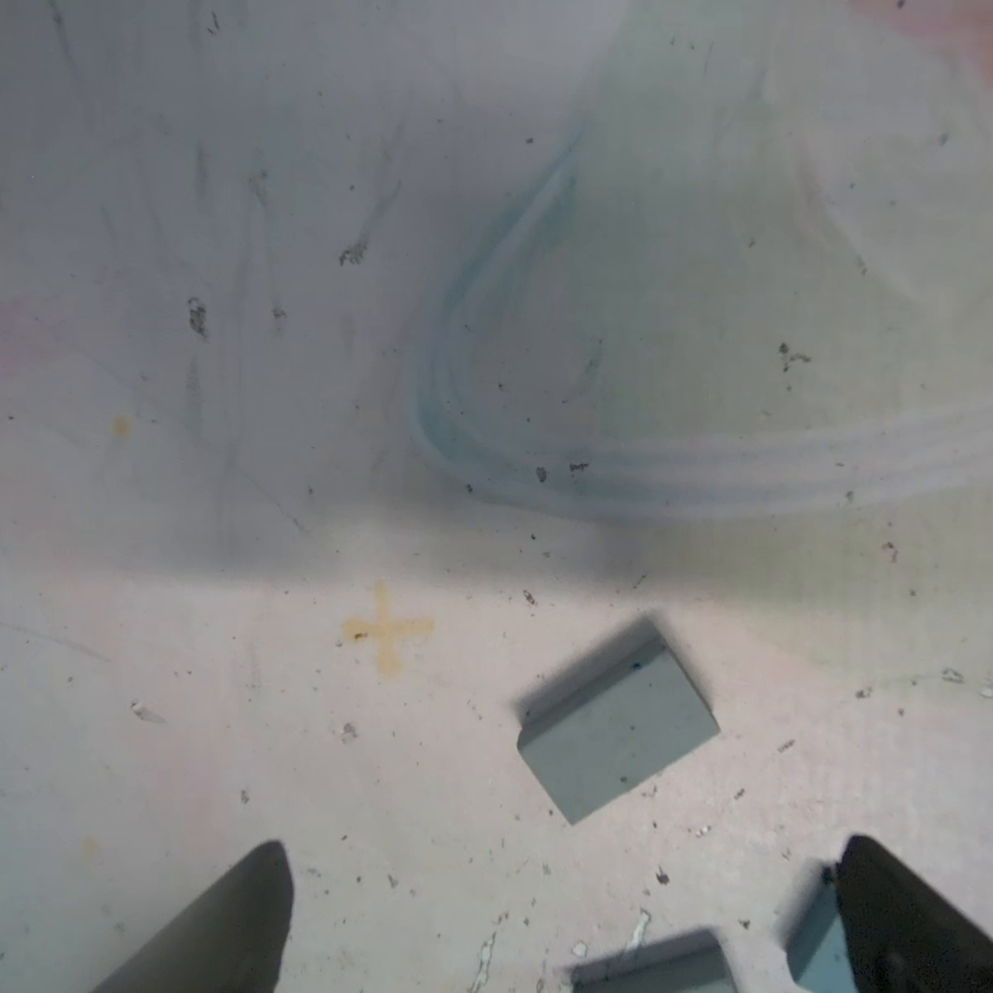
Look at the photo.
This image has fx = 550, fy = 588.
[request] With y growing downward, would a filter keeping objects whose y is greater than the y of the grey-blue eraser at pixel (816, 949) keep the blue-grey eraser at pixel (634, 718)?
A: yes
B: no
[reply] B
[request] In image pixel coordinates, with x growing rightward, does the grey-blue eraser at pixel (816, 949) have a smaller x value than the blue-grey eraser at pixel (634, 718)?
A: no
B: yes
[reply] A
[request] If a cloth is pulled across the picture starting from the left edge, which gets covered first: the grey-blue eraser at pixel (816, 949) or the blue-grey eraser at pixel (634, 718)?
A: the grey-blue eraser
B: the blue-grey eraser
[reply] B
[request] If the image is revealed gradually from the bottom up, which of the grey-blue eraser at pixel (816, 949) or the blue-grey eraser at pixel (634, 718) appears last?
A: the grey-blue eraser
B: the blue-grey eraser
[reply] B
